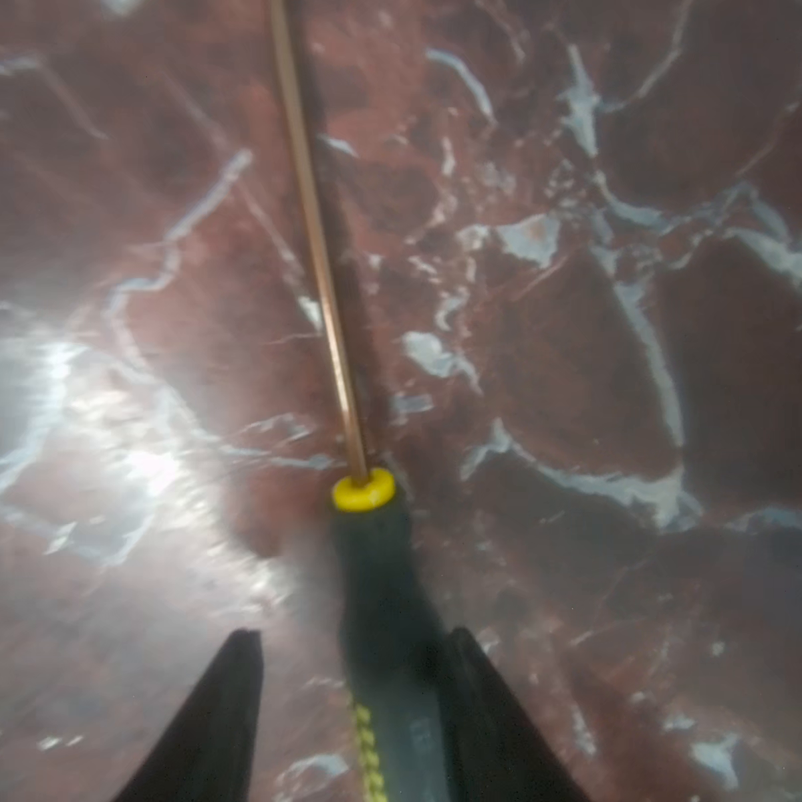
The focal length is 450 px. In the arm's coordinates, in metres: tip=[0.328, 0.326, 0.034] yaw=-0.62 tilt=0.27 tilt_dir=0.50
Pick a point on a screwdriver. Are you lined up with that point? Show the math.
Screwdriver: pixel (380, 591)
Spot straight below the gripper: (339, 586)
Error right in the image ≈ 0.011 m
Error up in the image ≈ -0.001 m
Image right, in the arm's axes = (cos(yaw), sin(yaw)) = (cos(-0.62), sin(-0.62)) = (0.814, -0.581)
Image up, in the arm's axes = (-sin(yaw), cos(yaw)) = (0.581, 0.814)
Move = error right × image right + error up × image up = 0.011 × (0.814, -0.581) + (-0.001) × (0.581, 0.814) = (0.008, -0.007) m
New position = tip + move = (0.328, 0.326) + (0.008, -0.007) = (0.336, 0.319) m
Distance to move = √(0.008² + (-0.007)²) = 0.011 m
Lined up (within 0.02 m)? 0.011 < 0.02, so yes
